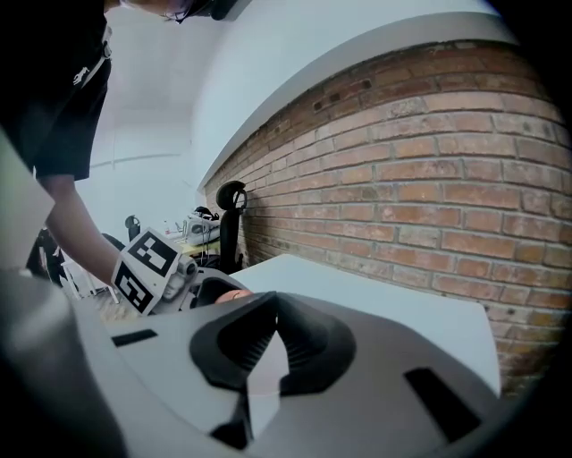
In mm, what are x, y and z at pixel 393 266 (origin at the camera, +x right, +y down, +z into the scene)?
(320, 110, 324)

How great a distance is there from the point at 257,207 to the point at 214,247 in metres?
0.55

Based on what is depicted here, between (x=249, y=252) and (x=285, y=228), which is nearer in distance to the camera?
(x=285, y=228)

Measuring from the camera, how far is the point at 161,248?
136 mm

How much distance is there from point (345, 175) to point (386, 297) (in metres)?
0.38

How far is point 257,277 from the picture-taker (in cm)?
48.5

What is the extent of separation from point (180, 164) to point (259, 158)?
6.570ft

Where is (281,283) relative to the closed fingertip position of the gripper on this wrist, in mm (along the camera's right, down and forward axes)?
(-3, 133, 334)

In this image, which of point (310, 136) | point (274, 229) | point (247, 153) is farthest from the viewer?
point (247, 153)

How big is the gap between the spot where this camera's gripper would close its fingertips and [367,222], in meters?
0.38

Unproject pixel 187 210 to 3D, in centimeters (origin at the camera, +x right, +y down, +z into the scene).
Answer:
(-158.3, -28.9, 193.8)

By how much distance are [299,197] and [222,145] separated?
64.2cm

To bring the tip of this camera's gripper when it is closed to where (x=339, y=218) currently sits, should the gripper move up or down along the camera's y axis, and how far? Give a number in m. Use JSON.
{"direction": "up", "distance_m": 0.086}

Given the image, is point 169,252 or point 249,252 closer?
point 169,252

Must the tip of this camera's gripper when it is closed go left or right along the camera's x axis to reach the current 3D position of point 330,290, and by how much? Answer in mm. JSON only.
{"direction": "right", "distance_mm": 146}

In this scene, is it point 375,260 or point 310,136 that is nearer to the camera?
point 375,260

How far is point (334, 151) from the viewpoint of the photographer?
0.40 m

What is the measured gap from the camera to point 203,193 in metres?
2.02

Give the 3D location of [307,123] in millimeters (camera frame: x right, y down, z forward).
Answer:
(92, -401, 440)

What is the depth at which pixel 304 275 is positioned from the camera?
0.47 metres

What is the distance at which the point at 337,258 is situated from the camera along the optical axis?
47.3 cm

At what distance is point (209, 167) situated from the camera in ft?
3.51

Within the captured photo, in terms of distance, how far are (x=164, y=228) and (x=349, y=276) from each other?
2447 mm

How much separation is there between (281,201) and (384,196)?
44.2 centimetres

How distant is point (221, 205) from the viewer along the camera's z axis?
62.9cm

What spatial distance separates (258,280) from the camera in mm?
467

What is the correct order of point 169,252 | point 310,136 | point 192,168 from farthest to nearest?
point 192,168, point 310,136, point 169,252
